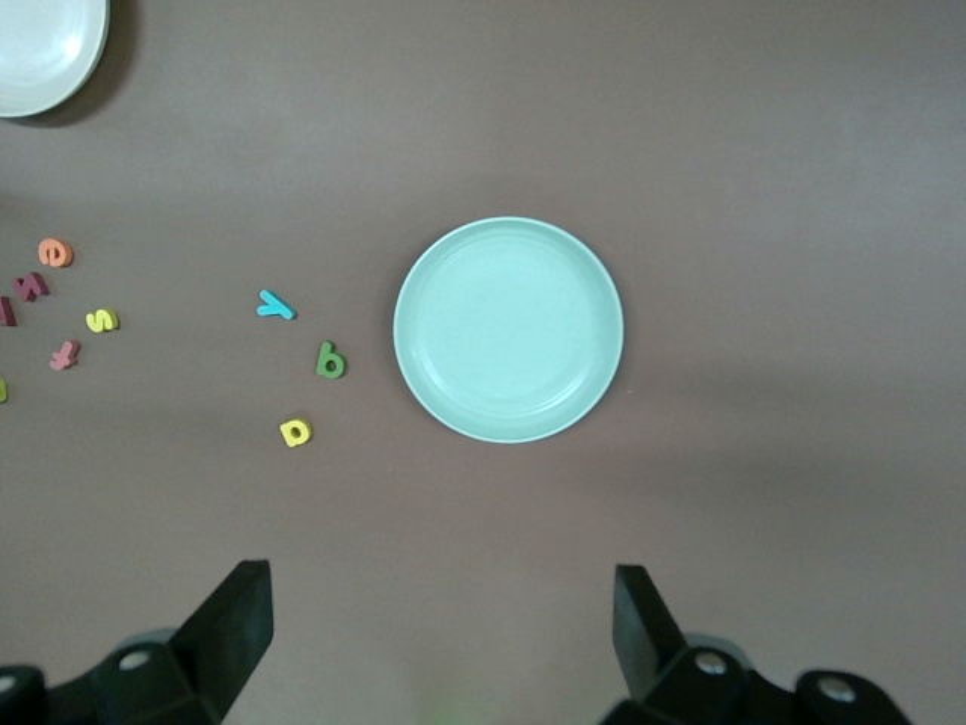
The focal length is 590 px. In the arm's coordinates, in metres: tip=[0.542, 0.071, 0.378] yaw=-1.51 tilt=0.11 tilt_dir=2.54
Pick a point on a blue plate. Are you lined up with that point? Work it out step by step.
Blue plate: pixel (507, 328)
Spot straight below the gripper: (498, 347)
Offset right in the image ~ 0.009 m
Offset up in the image ~ 0.017 m
Image right, in the arm's axes = (cos(yaw), sin(yaw)) = (cos(-1.51), sin(-1.51)) = (0.061, -0.998)
Image up, in the arm's axes = (-sin(yaw), cos(yaw)) = (0.998, 0.061)
Move = offset right * image right + offset up * image up = 0.009 * (0.061, -0.998) + 0.017 * (0.998, 0.061) = (0.018, -0.008) m
Target = tip + move = (0.542, 0.071) + (0.018, -0.008) = (0.560, 0.063) m
Length of the move = sqrt(0.018**2 + (-0.008)**2) = 0.01970 m
Lined up (within 0.02 m)? 0.01970 < 0.02, so yes
